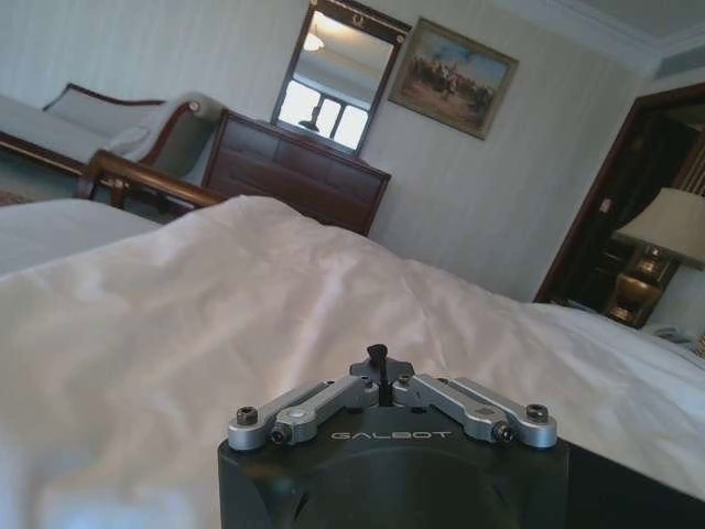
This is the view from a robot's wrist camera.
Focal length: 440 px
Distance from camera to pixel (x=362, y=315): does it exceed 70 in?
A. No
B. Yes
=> A.
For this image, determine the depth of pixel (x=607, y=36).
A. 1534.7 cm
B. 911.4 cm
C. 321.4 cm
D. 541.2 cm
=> C.
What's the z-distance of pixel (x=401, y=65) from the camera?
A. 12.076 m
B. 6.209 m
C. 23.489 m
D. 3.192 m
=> D.
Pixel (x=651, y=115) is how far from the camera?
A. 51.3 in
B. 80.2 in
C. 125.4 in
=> C.
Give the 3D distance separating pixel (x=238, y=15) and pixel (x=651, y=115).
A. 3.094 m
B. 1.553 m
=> A.
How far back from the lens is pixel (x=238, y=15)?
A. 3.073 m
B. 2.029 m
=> A.
